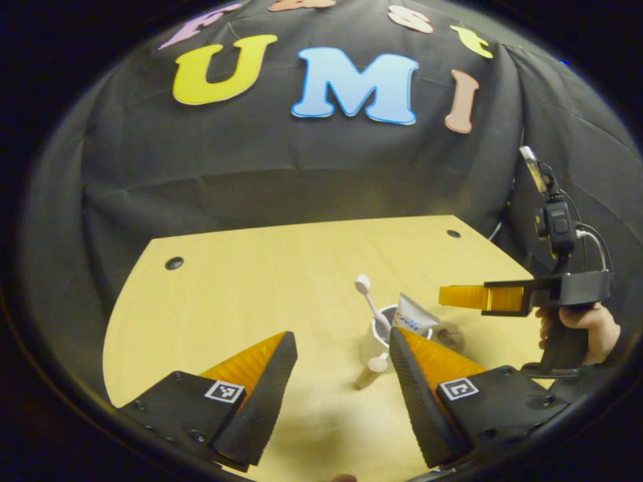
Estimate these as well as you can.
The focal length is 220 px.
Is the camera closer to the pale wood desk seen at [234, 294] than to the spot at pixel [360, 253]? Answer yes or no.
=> yes
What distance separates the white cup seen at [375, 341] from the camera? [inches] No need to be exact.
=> 9 in
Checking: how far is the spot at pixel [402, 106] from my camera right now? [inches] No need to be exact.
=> 21 in
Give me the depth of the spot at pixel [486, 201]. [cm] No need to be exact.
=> 75 cm
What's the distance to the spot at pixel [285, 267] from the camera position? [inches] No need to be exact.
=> 20 in
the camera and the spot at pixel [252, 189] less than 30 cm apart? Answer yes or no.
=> no
